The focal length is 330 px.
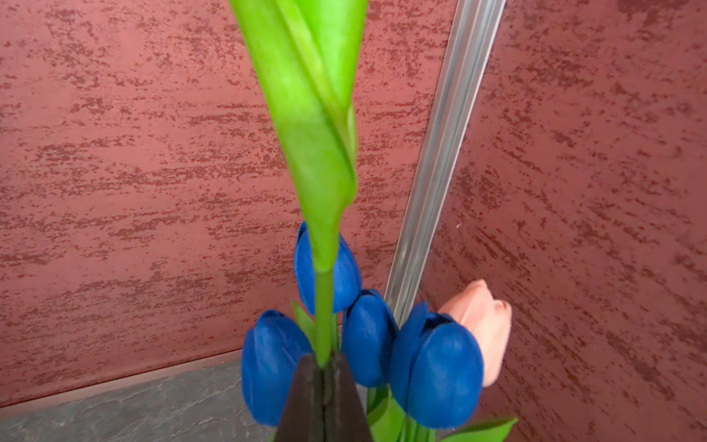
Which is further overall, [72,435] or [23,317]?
[72,435]

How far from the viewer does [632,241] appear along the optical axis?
0.905ft

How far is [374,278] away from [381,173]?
6.91 inches

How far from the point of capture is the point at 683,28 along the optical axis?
0.749 feet

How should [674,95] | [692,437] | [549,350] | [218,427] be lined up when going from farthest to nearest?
[218,427], [549,350], [692,437], [674,95]

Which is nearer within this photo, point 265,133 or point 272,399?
point 272,399

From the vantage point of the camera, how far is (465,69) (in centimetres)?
36.4

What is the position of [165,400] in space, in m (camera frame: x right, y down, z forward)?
(-0.229, 0.200, 0.398)

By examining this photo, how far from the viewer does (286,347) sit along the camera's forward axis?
142 millimetres

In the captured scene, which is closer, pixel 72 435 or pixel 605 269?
pixel 605 269

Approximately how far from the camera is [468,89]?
0.376 meters

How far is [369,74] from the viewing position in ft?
1.134

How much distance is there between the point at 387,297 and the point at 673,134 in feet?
1.279

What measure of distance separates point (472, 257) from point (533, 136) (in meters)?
0.151

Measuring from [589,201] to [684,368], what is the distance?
0.388 ft

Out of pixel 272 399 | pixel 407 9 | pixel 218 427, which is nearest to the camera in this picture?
pixel 272 399

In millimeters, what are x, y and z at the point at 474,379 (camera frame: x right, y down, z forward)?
(47, 58, 145)

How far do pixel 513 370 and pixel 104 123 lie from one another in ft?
1.537

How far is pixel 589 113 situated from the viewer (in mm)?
286

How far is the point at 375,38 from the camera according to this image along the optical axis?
0.326 meters

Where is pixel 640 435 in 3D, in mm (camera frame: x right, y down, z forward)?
(216, 151, 296)

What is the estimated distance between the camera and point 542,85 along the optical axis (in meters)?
0.315

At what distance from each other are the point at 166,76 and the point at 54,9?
3.27 inches
